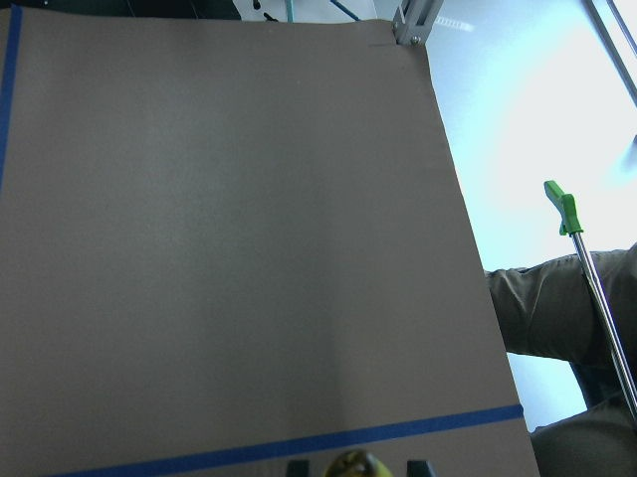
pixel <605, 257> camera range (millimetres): 775
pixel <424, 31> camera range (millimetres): 476
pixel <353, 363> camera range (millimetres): 354
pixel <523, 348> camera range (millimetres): 806
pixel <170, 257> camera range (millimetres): 363
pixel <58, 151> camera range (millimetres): 383
